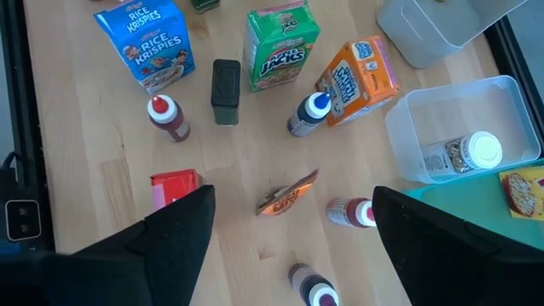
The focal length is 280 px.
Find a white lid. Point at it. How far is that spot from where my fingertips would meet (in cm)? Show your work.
Where the fingertips would meet: at (297, 198), depth ≈ 10.9 cm
White lid: at (163, 117), depth ≈ 28.3 cm
Forward = object depth − fingertip depth = 28.3 − 10.9 = 17.4 cm
Right of the fingertips ≈ -12.0 cm
Down from the fingertips ≈ -5.3 cm
Straight-line distance = √(forward² + right² + down²) = √(17.4² + (-12.0)² + (-5.3)²) = 21.8 cm
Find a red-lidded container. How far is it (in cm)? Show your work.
Location: (350, 212)
Opposite edges: (351, 199), (351, 226)
Apparent span = 226 − 199 = 27 px
Real span ≈ 3.2 cm
Depth = focal length × real span ÷ apparent span = 280 × 3.2 ÷ 27 = 33.2 cm
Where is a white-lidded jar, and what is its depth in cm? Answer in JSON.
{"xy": [467, 153], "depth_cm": 32.0}
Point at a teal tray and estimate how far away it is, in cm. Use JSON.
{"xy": [469, 198], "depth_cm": 42.4}
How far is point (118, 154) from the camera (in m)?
0.36
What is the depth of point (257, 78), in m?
0.36
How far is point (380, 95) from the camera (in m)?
0.30
